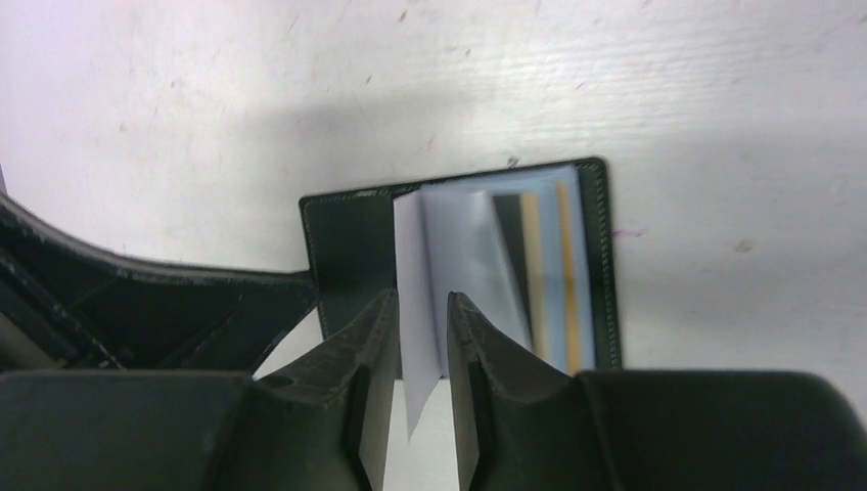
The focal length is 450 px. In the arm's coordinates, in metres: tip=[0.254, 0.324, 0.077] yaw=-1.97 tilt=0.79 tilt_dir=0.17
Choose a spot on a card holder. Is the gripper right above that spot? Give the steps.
Card holder: at (348, 217)
Going straight down, the gripper lands at: (493, 254)
Offset right in the image ≈ -0.082 m
Offset up in the image ≈ 0.011 m
Image right, in the arm's axes = (cos(yaw), sin(yaw)) = (cos(-1.97), sin(-1.97)) = (-0.389, -0.921)
Image up, in the arm's axes = (-sin(yaw), cos(yaw)) = (0.921, -0.389)
Move = offset right × image right + offset up × image up = -0.082 × (-0.389, -0.921) + 0.011 × (0.921, -0.389) = (0.042, 0.071) m
Goal = tip + move = (0.254, 0.324) + (0.042, 0.071) = (0.296, 0.395) m
Distance to move = √(0.042² + 0.071²) = 0.082 m
Lined up (within 0.02 m)? 0.082 ≥ 0.02, so no
